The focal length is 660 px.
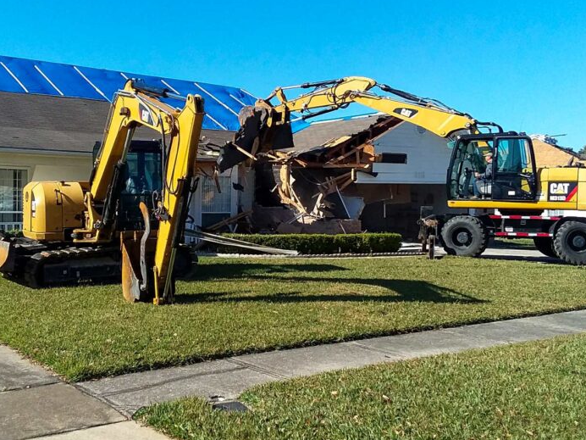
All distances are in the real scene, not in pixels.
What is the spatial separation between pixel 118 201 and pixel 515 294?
24.0ft

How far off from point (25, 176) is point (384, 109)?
9756 mm

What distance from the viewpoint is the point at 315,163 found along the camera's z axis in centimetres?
2203

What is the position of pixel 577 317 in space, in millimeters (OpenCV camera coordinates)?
(4359, 1501, 10602)

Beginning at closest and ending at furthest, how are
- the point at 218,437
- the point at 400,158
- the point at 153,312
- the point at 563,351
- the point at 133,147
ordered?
1. the point at 218,437
2. the point at 563,351
3. the point at 153,312
4. the point at 133,147
5. the point at 400,158

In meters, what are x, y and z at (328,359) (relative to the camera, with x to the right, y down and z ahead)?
(0.38, 1.51, 7.21)

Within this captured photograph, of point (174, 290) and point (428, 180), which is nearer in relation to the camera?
point (174, 290)

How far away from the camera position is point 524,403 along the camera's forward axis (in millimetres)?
5553

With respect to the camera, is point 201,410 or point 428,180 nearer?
point 201,410

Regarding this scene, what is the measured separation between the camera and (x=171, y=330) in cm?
804

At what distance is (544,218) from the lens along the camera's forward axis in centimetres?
1870

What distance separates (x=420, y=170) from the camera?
25.0 metres

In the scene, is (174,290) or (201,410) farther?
(174,290)

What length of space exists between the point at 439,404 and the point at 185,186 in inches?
209

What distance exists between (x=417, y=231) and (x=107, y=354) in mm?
22221

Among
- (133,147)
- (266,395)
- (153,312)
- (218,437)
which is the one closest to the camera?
(218,437)

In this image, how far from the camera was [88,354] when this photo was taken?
6.74m

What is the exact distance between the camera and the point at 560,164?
136ft

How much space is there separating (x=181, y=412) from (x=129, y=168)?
768 cm

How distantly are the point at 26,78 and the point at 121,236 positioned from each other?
14.2m

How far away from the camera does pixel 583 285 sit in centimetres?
1392

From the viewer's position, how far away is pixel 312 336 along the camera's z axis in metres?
8.11

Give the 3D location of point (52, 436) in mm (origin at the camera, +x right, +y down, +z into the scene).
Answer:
(-1730, 1559, 4676)
